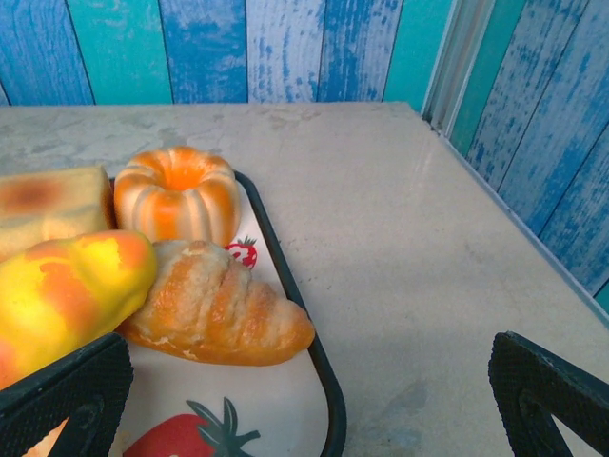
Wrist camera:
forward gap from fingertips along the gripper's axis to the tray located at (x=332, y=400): 5.9 centimetres.
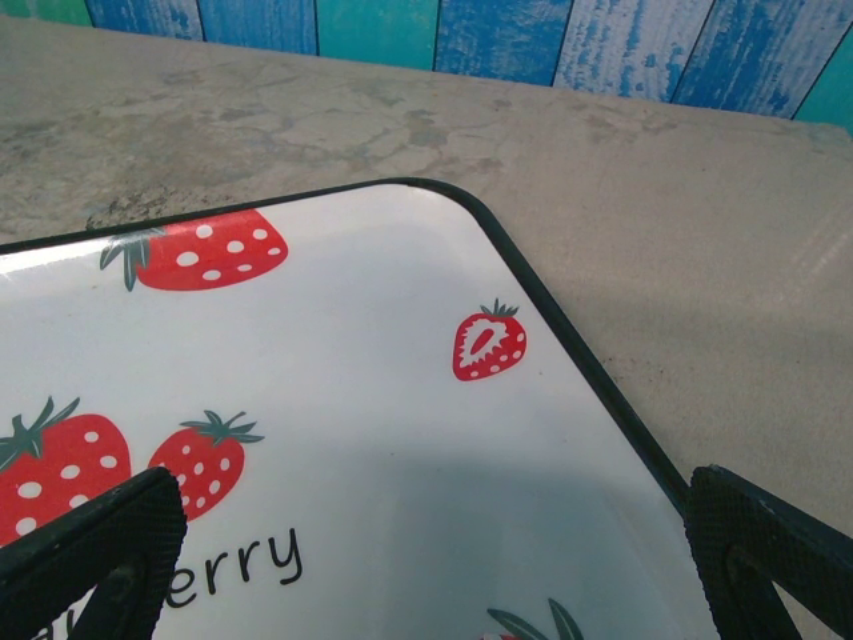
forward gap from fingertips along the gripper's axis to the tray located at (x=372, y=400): 9.4 centimetres.
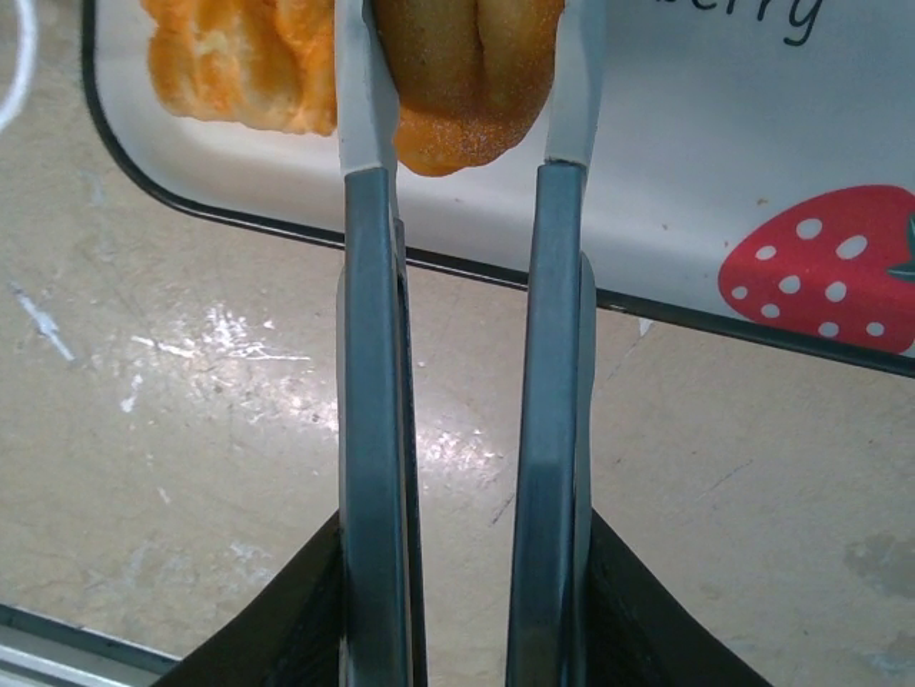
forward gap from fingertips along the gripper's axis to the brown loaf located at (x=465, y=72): 6.0 centimetres.
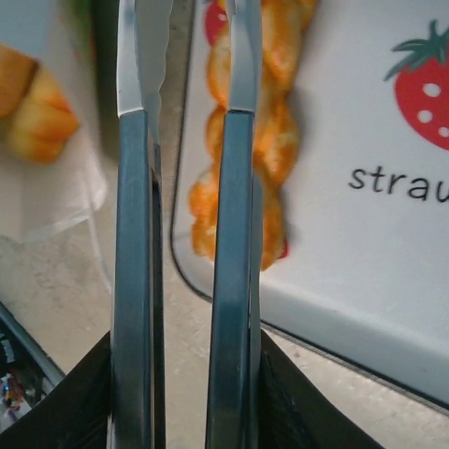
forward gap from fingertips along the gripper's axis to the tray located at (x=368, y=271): 10.1 centimetres.
